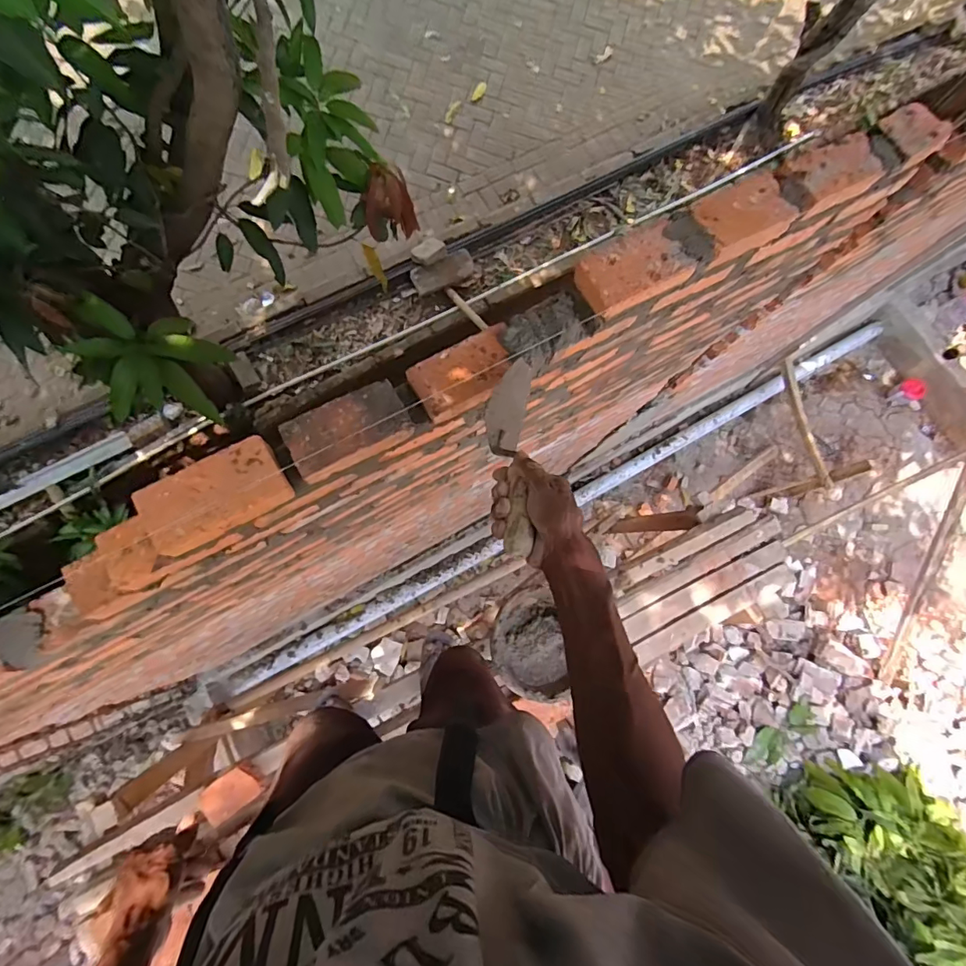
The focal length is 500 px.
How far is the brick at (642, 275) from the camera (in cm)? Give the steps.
Edge pixels: (579, 293), (679, 245)
Real size ≈ 15.1 cm
Size in the image = √((679 − 579)² + (293 − 245)²) = 111 px
Distance = focal length × real size ÷ size in the image = 500 × 15.1 ÷ 111 = 68.0 cm
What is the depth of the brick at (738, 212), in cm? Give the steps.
Edge pixels: (714, 253), (798, 212)
Real size ≈ 13.5 cm
Size in the image = √((798 − 714)² + (253 − 212)²) = 93 px
Distance = focal length × real size ÷ size in the image = 500 × 13.5 ÷ 93 = 72.6 cm
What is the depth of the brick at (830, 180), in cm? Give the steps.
Edge pixels: (782, 193), (874, 154)
Real size ≈ 14.9 cm
Size in the image = √((874 − 782)² + (193 − 154)²) = 100 px
Distance = focal length × real size ÷ size in the image = 500 × 14.9 ÷ 100 = 74.5 cm
